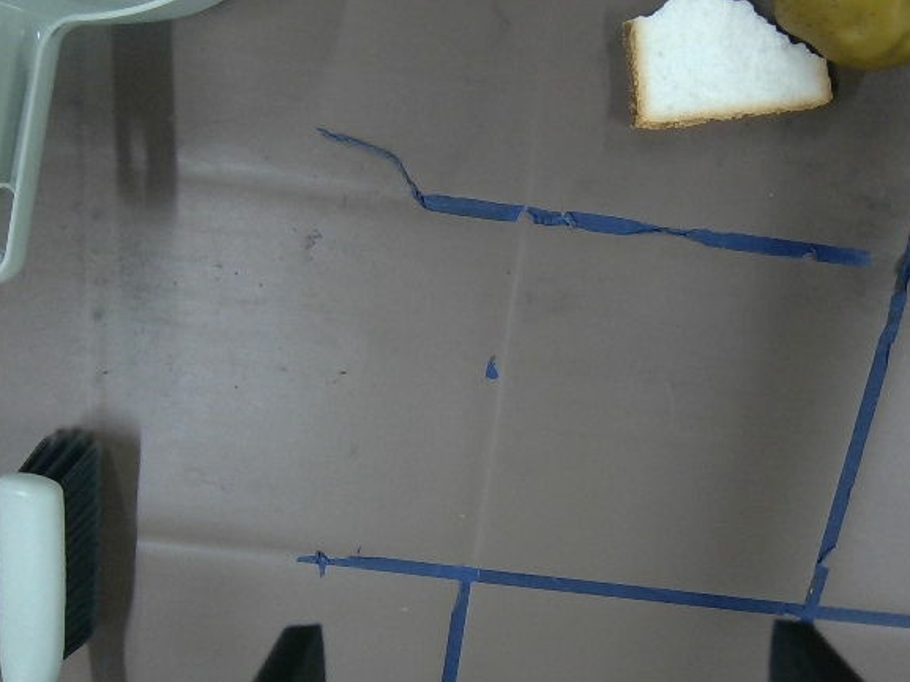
**Question:** Would a rule saying the gripper must be to the right of the white dustpan, in the camera's view, be satisfied?
**Answer:** yes

**Question:** From the camera's view, to sweep the white dustpan away from the gripper, do you sweep to the left?
**Answer:** yes

